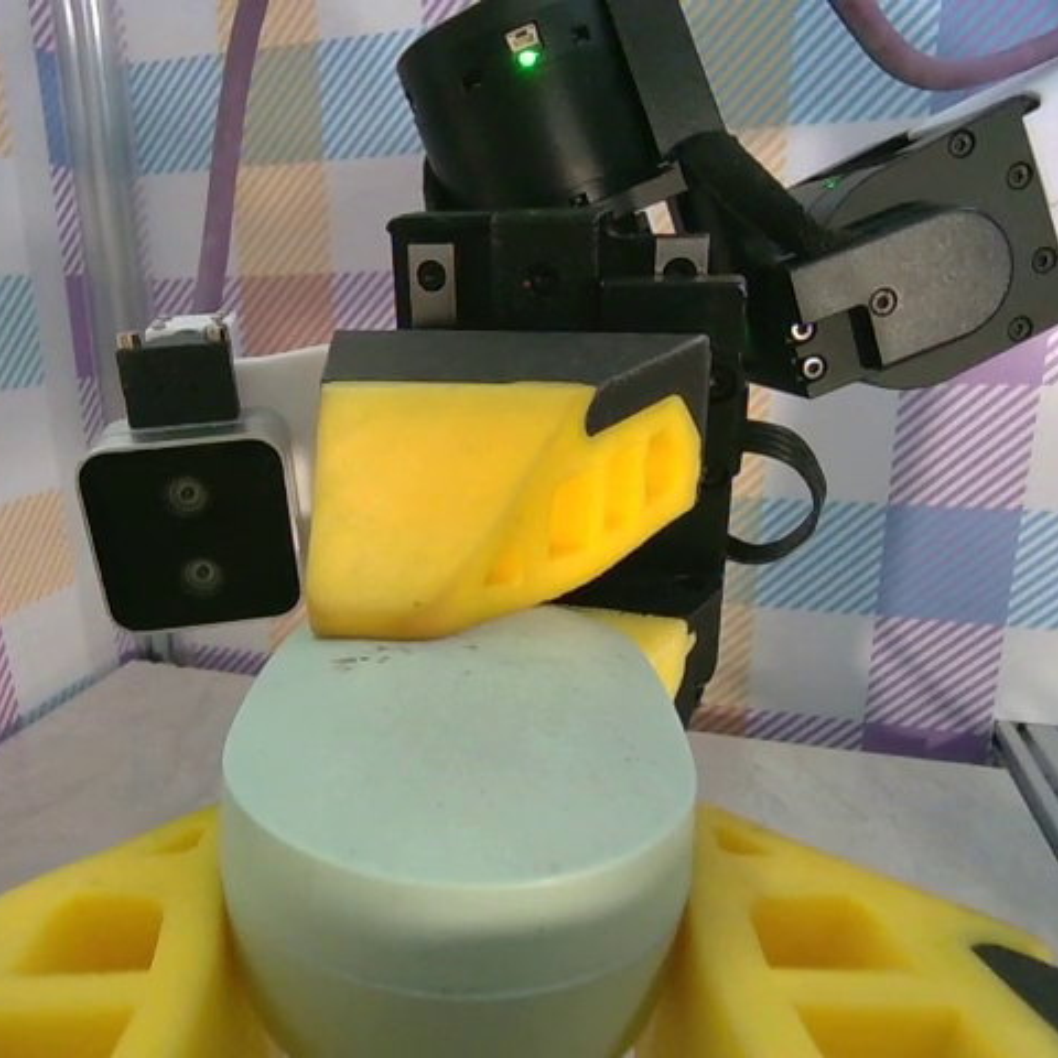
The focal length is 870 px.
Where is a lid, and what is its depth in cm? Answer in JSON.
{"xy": [459, 810], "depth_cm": 6.0}
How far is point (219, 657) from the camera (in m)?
0.85
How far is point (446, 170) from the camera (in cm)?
22.2
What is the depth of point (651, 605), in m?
0.15
